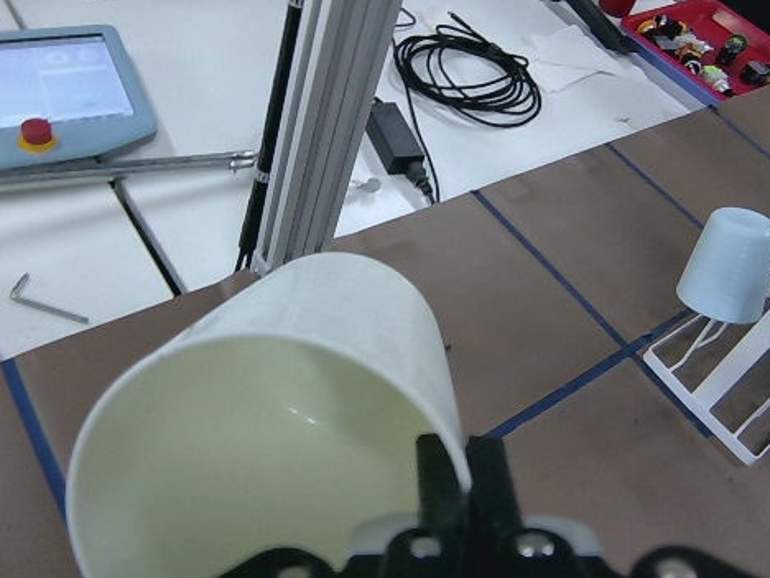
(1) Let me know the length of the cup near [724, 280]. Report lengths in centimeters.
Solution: 10.2cm
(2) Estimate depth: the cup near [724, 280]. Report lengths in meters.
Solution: 0.667m
